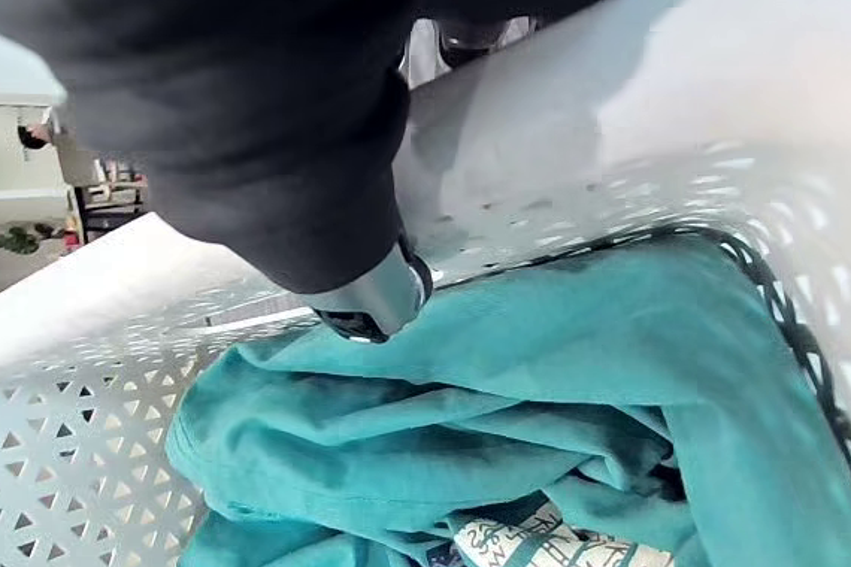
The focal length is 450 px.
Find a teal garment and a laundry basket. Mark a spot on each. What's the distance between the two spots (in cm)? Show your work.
Teal garment: pixel (557, 381), depth ≈ 12.2 cm
Laundry basket: pixel (714, 103), depth ≈ 6.0 cm
Offset in the image plane ≈ 5.3 cm
Depth offset = 12.2 − 6.0 = 6.2 cm
Straight-line distance = √(offset in the image plane² + depth offset²) = √(5.3² + 6.2²) = 8.2 cm
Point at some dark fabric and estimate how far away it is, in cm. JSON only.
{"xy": [220, 30], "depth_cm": 4.0}
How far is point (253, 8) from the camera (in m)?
0.039
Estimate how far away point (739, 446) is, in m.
0.099
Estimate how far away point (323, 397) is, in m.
0.165
